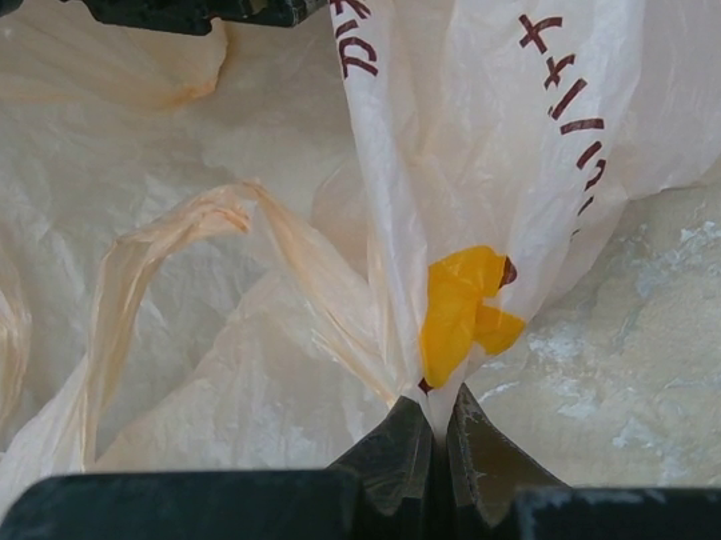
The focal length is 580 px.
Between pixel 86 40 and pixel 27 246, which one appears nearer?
pixel 86 40

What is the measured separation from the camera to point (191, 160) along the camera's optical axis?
0.306m

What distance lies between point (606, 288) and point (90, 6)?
21.2 centimetres

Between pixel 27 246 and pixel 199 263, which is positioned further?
pixel 27 246

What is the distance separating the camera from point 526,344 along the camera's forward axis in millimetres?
252

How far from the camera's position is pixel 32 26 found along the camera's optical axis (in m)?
0.270

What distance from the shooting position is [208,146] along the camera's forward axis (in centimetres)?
30.1

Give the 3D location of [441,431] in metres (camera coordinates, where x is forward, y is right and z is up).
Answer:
(0.102, 0.014, -0.029)

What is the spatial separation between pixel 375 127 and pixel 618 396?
0.608 feet

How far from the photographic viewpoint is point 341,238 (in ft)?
0.898

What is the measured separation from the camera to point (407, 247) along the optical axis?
11.4cm

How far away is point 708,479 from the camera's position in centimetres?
22.8

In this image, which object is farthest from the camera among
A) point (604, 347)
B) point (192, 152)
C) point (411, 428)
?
point (192, 152)

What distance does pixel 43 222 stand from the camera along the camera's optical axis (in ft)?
1.118

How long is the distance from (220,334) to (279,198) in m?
0.076

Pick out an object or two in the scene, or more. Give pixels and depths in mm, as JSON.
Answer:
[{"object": "bag", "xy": [513, 127], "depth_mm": 115}]

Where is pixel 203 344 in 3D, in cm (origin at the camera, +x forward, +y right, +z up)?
(31.9, -8.1, -4.0)
